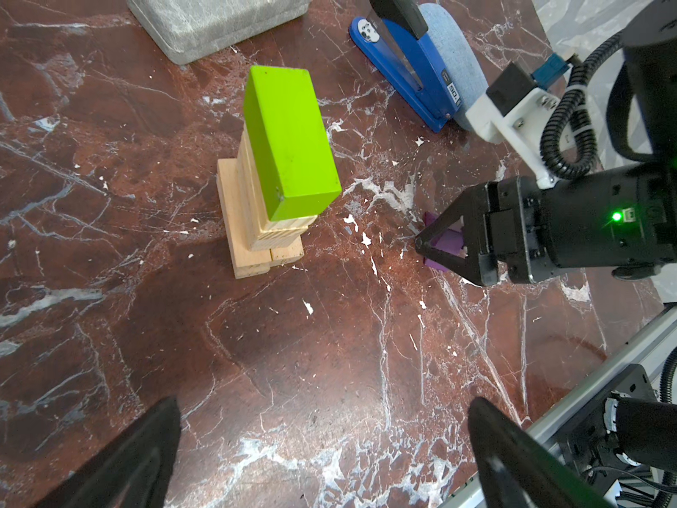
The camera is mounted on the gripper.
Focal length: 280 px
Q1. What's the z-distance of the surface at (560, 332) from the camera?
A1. 36.4 centimetres

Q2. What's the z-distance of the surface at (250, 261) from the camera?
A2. 19.5 centimetres

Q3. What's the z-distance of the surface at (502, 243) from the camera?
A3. 20.0 centimetres

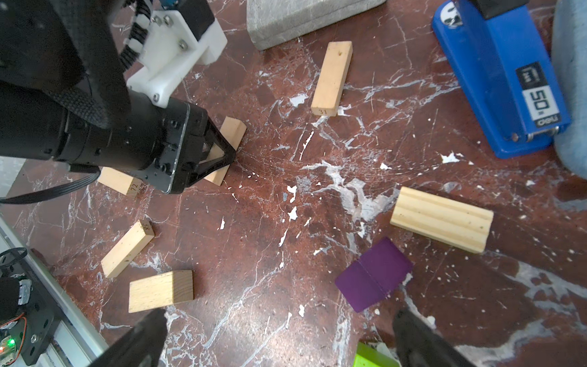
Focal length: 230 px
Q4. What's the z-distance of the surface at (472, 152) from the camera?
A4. 20.0 centimetres

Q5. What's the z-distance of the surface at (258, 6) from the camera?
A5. 28.0 centimetres

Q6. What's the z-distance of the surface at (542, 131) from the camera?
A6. 16.3 centimetres

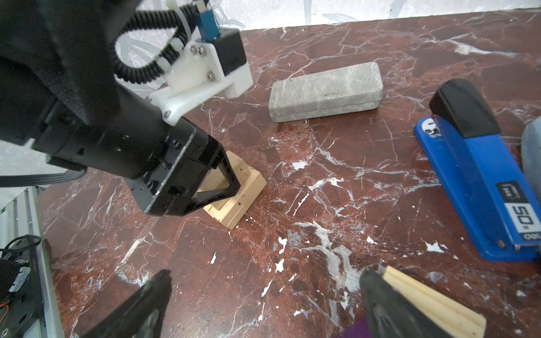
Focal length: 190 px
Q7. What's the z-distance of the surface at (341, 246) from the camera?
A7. 19.5 centimetres

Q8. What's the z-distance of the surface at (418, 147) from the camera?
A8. 22.5 centimetres

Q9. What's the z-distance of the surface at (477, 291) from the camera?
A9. 14.9 centimetres

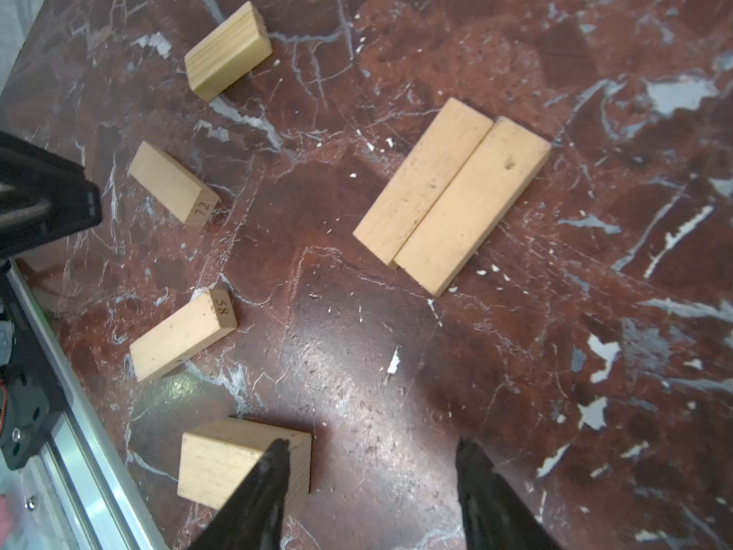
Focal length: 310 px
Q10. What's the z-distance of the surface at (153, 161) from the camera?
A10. 21.8 centimetres

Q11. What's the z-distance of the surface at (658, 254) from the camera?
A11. 12.0 centimetres

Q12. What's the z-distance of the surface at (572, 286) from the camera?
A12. 13.0 centimetres

